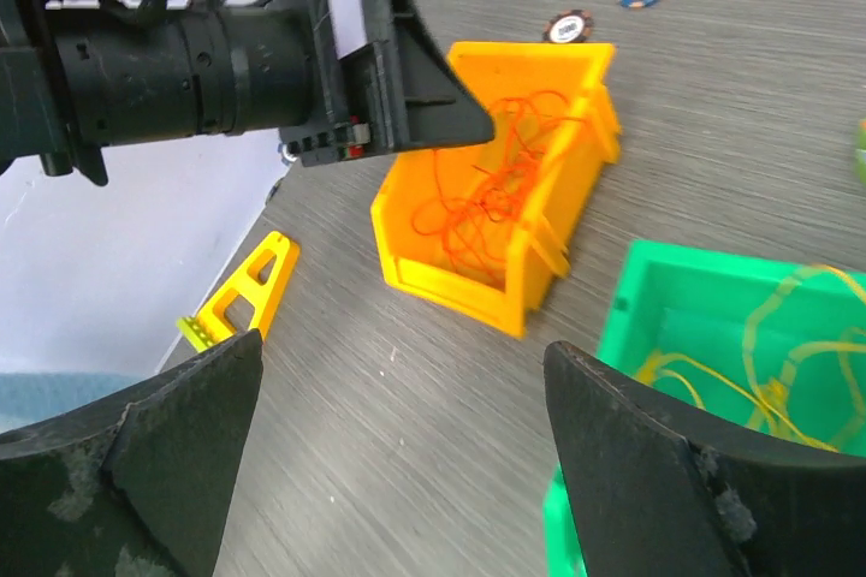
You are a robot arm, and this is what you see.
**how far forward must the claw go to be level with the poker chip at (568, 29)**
35.3 centimetres.

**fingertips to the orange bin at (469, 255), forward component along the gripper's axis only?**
19.1 centimetres.

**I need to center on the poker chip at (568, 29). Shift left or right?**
Right.

